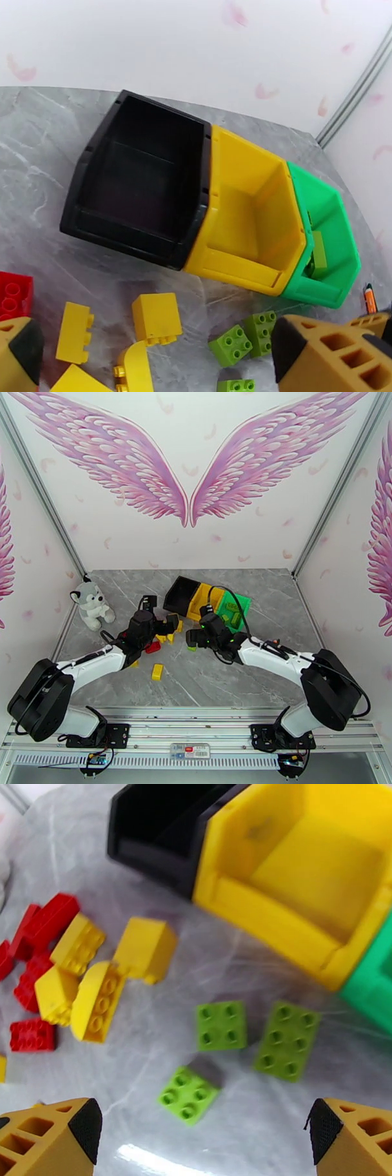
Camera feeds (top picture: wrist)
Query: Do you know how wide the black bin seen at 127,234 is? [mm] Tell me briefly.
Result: 118 mm wide.
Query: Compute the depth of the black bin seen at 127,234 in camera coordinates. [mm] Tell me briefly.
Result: Depth: 240 mm.
